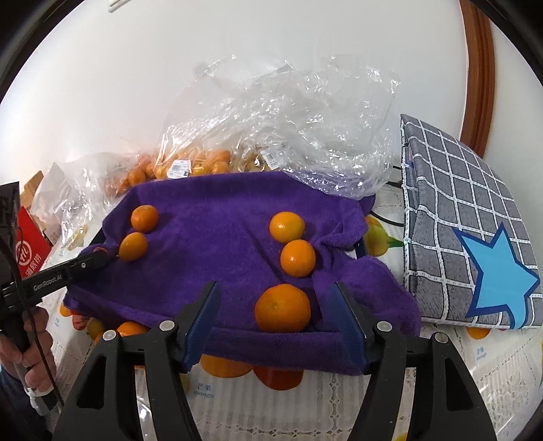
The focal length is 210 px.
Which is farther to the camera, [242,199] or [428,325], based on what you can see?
[242,199]

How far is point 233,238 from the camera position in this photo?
0.227 metres

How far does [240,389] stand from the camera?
0.121 metres

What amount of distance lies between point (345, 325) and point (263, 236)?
0.498ft

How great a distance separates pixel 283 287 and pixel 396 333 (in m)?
0.091

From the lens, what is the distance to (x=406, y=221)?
0.653ft

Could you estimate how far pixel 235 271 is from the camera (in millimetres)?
196

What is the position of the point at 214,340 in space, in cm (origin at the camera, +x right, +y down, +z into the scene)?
(-4.2, 7.5, 12.5)

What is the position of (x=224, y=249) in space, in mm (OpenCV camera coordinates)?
(-55, 19, 218)

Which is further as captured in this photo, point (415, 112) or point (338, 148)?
point (415, 112)

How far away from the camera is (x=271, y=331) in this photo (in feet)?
0.436

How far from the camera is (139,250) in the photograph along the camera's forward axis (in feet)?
0.678

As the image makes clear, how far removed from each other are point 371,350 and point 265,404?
0.336 ft

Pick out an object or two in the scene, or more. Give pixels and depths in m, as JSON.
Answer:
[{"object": "purple towel", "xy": [217, 237], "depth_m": 0.231}]

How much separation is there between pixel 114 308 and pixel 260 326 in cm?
13.0

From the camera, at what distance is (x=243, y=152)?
31.9cm

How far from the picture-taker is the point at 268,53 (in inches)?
11.29

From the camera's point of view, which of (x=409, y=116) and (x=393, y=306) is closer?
(x=393, y=306)
